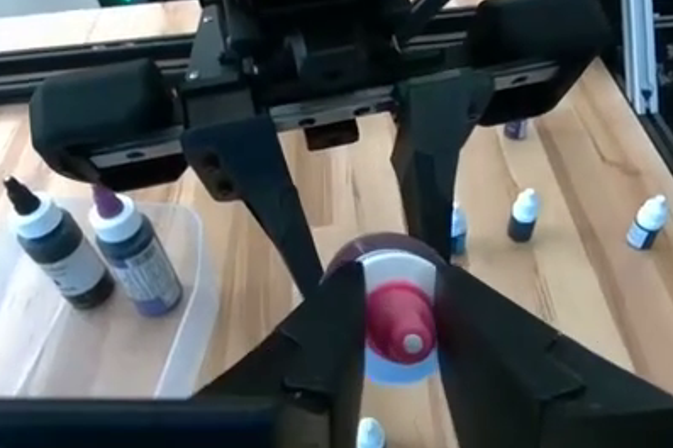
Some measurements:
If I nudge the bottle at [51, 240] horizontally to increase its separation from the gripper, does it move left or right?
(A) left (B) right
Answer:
A
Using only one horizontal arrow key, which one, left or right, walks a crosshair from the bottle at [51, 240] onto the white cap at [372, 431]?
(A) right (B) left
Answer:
A
